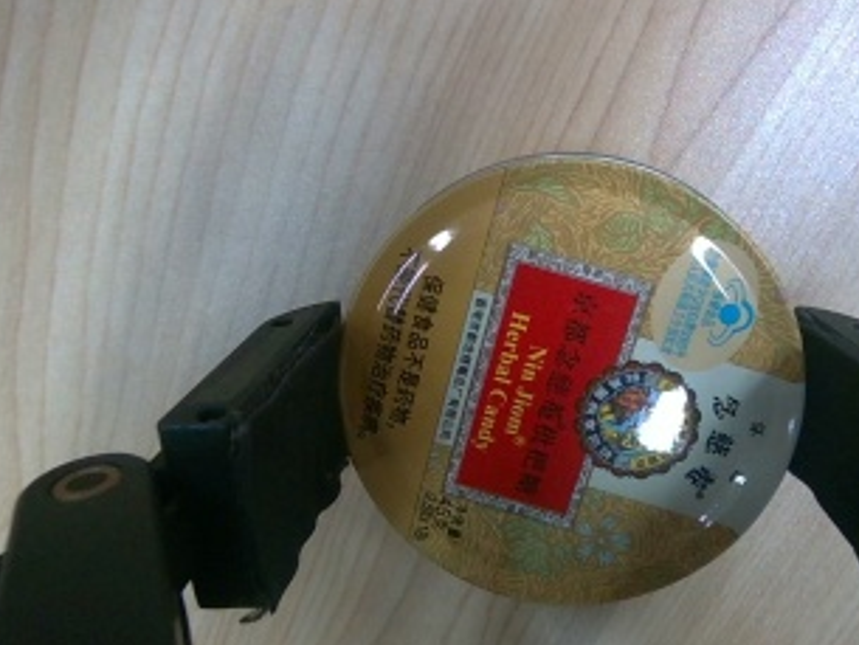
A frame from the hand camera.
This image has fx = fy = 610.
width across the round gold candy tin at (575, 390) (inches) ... 2.6
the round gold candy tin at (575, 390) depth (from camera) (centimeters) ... 8.5
